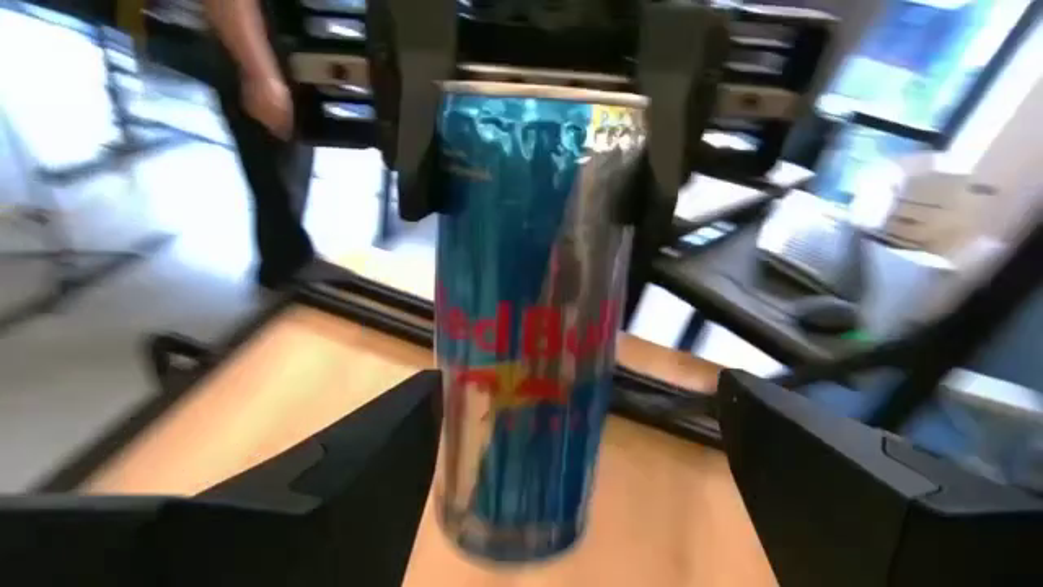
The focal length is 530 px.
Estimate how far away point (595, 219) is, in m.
0.106
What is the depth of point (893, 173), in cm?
282.2
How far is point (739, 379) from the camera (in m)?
0.098
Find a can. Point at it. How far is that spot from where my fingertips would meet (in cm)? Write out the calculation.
Where the fingertips would meet: pixel (575, 391), depth ≈ 11.0 cm
Can: pixel (541, 144), depth ≈ 9.9 cm
Ahead = object depth − fingertip depth = 9.9 − 11.0 = -1.1 cm
Right of the fingertips ≈ -0.7 cm
Down from the fingertips ≈ -4.8 cm
Total distance = √(ahead² + right² + down²) = √((-1.1)² + (-0.7)² + (-4.8)²) = 5.0 cm
